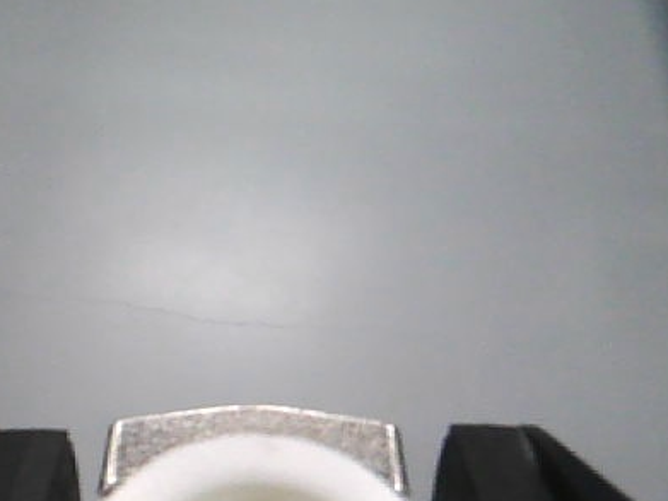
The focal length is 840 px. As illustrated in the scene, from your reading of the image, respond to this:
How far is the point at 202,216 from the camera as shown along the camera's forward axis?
4.575 ft

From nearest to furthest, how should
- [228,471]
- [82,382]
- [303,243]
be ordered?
1. [228,471]
2. [82,382]
3. [303,243]

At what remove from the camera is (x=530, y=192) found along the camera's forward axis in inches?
58.63

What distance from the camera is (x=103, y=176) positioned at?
1.415 m

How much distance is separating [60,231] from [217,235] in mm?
260

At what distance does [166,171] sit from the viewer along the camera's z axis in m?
1.437

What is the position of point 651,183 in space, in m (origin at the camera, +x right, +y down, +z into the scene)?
(0.532, -0.112, 1.481)

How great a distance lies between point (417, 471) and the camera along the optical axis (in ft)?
3.646

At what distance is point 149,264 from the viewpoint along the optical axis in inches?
52.77

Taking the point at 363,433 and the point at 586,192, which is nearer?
the point at 363,433

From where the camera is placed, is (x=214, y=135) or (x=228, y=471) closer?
(x=228, y=471)

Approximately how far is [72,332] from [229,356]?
9.96 inches

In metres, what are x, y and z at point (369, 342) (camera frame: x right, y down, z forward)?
(0.055, 0.143, 1.300)

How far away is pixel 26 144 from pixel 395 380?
759mm

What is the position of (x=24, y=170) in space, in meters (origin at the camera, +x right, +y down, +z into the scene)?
(-0.530, -0.138, 1.403)

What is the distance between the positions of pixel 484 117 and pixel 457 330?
0.457 meters

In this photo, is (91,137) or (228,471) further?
(91,137)

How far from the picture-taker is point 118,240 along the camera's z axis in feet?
4.445

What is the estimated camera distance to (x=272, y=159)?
1.475 m

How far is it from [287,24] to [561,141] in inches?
21.77

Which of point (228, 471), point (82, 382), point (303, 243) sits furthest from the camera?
point (303, 243)

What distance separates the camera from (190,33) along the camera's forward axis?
1588 millimetres

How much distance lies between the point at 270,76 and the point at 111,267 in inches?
19.41
